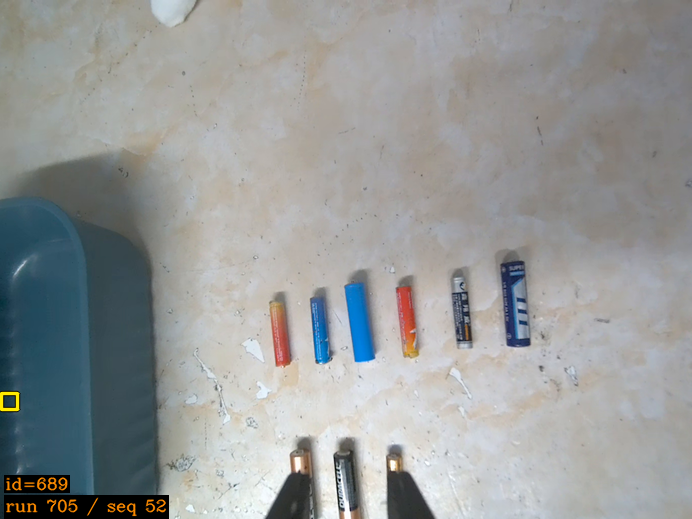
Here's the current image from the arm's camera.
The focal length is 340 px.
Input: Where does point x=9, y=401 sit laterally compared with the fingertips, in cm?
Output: 27.1 to the left
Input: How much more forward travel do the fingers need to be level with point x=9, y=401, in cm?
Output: 15.5
